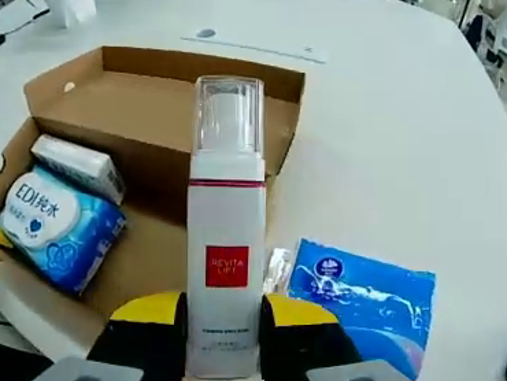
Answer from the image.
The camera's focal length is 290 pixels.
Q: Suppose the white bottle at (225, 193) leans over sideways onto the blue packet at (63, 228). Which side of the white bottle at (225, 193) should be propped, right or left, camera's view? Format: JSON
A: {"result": "left"}
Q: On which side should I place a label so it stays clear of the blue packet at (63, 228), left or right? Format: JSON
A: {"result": "right"}
